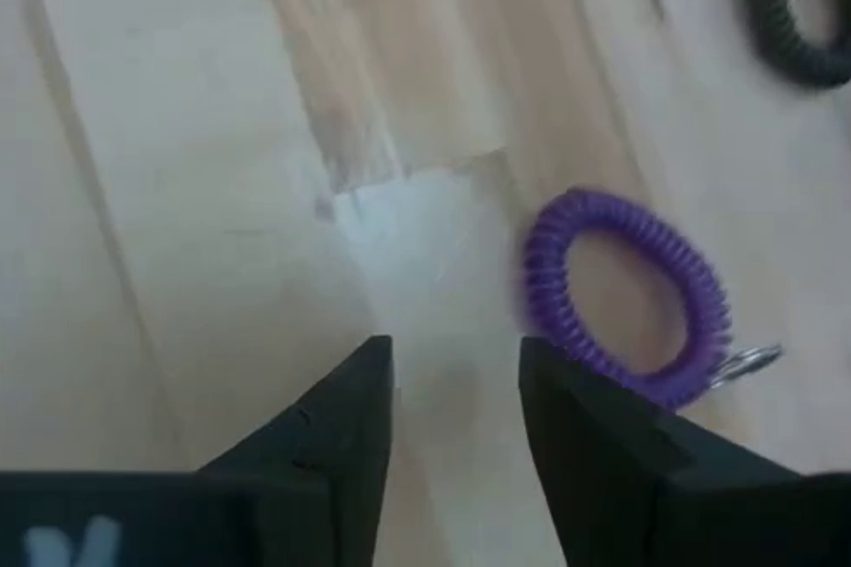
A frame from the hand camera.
Does the ray from the fingers go within 2 cm of the loose purple keychain at [627, 297]? Return JSON. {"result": false}
gripper pushed 1 cm where it points... still short of the loose purple keychain at [627, 297]? Return JSON. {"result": true}
